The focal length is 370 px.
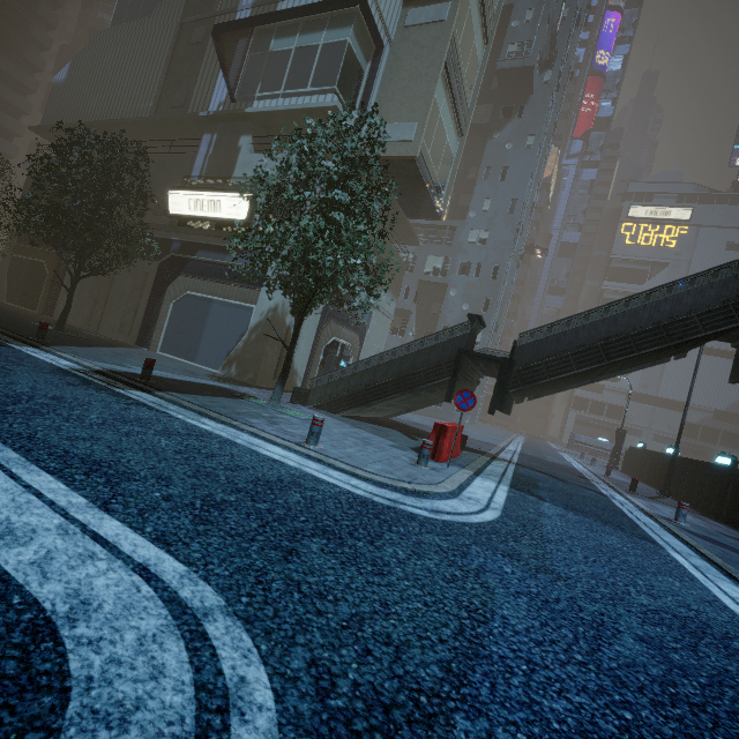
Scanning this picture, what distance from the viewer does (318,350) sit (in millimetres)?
18797

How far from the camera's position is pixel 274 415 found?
920 centimetres

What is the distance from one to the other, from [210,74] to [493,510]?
78.6ft

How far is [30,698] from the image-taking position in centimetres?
143

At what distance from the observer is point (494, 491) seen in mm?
7613

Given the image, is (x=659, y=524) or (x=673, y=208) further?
(x=673, y=208)

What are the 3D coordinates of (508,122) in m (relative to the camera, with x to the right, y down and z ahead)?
(12.61, -22.35, 33.50)

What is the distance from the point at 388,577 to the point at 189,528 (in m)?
1.64

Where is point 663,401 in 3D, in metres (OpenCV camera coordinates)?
(51.35, 5.55, 64.56)

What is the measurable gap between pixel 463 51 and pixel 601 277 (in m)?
64.5

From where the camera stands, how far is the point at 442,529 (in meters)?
4.50

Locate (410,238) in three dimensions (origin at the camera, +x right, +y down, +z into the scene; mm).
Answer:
(2869, -9172, 25859)

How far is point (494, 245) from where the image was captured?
32.5 metres

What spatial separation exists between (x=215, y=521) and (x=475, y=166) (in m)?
44.2

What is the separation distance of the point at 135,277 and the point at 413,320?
24075 millimetres

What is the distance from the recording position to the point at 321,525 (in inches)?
143

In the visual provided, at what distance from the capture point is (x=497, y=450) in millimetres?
16359

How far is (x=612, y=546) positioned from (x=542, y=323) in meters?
67.5

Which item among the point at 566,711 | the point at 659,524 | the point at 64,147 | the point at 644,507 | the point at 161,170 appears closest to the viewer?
the point at 566,711

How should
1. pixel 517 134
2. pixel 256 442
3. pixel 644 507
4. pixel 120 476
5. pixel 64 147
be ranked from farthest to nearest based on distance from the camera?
pixel 517 134, pixel 64 147, pixel 644 507, pixel 256 442, pixel 120 476

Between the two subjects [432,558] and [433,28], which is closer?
[432,558]

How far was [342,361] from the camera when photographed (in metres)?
21.5

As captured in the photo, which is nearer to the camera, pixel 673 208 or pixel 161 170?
pixel 161 170
